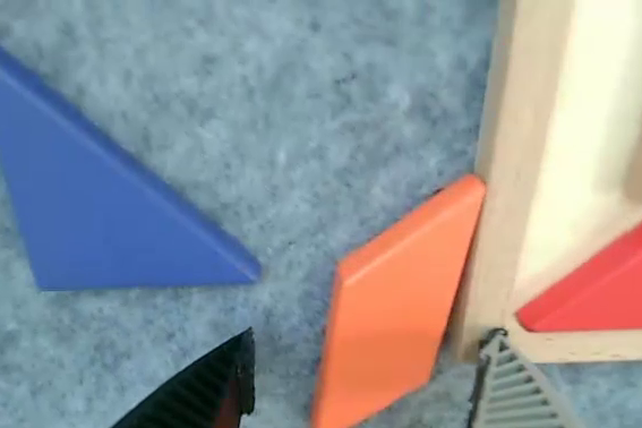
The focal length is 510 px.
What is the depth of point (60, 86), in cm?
9.7
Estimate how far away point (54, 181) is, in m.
0.094
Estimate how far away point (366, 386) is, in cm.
12.1
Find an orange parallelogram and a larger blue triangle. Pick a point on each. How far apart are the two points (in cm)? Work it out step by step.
Orange parallelogram: pixel (396, 307), depth ≈ 11.1 cm
Larger blue triangle: pixel (92, 193), depth ≈ 9.5 cm
Offset across the image ≈ 6.4 cm
Depth offset = 11.1 - 9.5 = 1.6 cm
Distance = √(offset across the image² + depth offset²) = √(6.4² + 1.6²) = 6.6 cm
